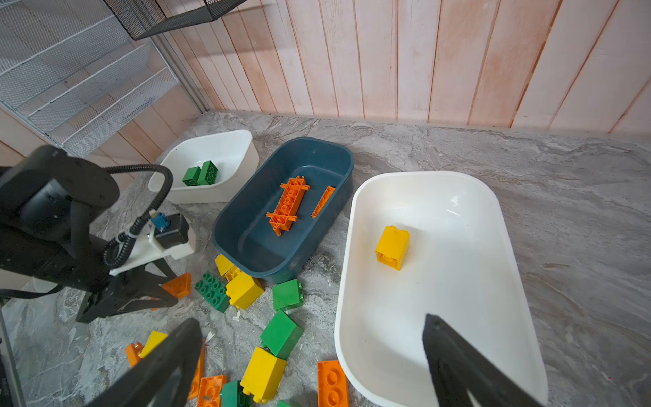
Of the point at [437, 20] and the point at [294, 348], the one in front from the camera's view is the point at [294, 348].
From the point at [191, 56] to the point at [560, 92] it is 89.2 cm.
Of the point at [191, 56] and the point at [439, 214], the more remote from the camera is the point at [191, 56].
